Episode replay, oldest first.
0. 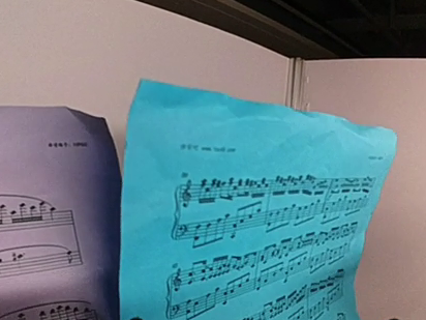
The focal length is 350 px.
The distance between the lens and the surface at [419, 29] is 310.2 centimeters.
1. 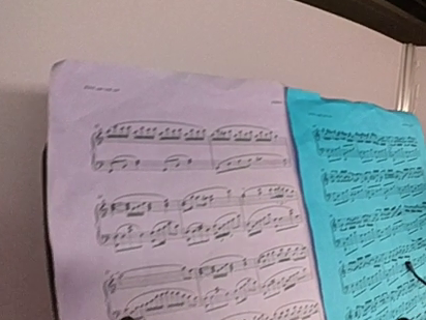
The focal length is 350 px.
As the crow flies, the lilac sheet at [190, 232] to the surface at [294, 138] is 11.9 centimeters.
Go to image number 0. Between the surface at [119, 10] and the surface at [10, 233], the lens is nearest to the surface at [10, 233].
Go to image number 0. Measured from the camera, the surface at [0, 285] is 11.8 centimeters away.
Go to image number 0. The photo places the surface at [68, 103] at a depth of 48.6 centimeters.
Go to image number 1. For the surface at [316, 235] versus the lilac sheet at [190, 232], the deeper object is the surface at [316, 235].
